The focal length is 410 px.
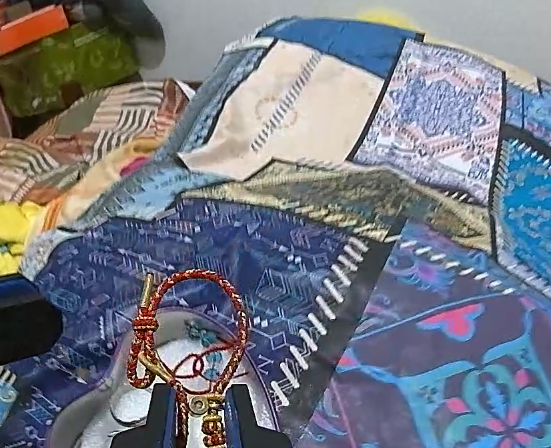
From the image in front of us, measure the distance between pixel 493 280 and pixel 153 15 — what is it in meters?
1.553

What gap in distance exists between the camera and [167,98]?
2.955 ft

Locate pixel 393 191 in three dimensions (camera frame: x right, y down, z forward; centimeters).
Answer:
(9.6, -2.8, 32.6)

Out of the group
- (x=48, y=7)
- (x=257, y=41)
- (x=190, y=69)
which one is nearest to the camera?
(x=257, y=41)

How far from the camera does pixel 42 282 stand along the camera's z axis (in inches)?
9.54

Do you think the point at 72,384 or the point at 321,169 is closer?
the point at 72,384

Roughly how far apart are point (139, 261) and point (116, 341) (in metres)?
0.056

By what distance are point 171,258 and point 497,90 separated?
52.4cm

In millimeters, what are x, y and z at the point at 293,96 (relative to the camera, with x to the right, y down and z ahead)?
(28, -164, 516)

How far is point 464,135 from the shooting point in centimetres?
47.1

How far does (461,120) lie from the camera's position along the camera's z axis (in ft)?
1.615

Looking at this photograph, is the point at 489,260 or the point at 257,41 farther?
the point at 257,41

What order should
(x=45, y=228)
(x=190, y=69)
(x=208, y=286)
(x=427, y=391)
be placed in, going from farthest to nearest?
(x=190, y=69) > (x=45, y=228) > (x=208, y=286) > (x=427, y=391)

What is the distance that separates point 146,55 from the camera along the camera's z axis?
5.196 ft

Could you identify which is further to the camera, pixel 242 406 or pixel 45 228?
pixel 45 228

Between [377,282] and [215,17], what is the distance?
4.668 ft

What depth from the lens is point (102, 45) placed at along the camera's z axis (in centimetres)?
137.4

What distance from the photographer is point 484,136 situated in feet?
1.542

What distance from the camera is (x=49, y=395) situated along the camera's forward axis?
0.584 ft

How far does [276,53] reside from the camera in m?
0.547

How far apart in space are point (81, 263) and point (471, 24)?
1268 millimetres

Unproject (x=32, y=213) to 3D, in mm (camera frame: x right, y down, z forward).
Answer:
(-280, -21, 422)

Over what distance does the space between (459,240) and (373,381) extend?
0.465 ft
